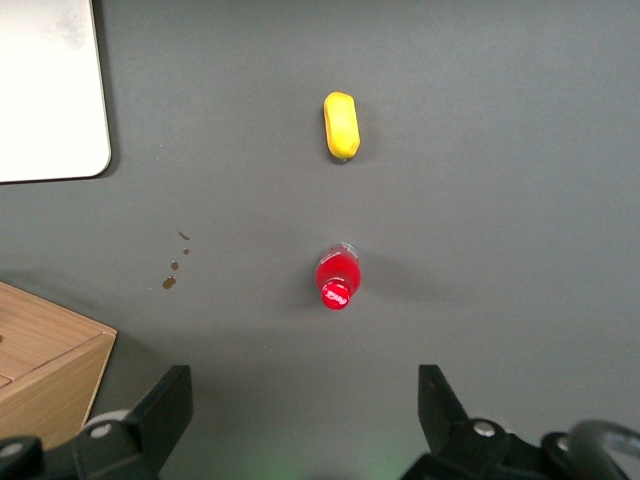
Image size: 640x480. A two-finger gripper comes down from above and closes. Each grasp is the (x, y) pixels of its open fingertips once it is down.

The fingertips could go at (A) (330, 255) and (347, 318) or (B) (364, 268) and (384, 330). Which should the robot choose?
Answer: A

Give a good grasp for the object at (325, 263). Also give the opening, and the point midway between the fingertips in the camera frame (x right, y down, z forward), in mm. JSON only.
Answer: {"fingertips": [[311, 276], [362, 294]], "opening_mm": 55, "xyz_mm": [12, 46, 389]}

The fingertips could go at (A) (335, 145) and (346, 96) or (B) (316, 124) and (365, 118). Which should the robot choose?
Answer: B

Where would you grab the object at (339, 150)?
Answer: [[318, 132], [364, 124]]

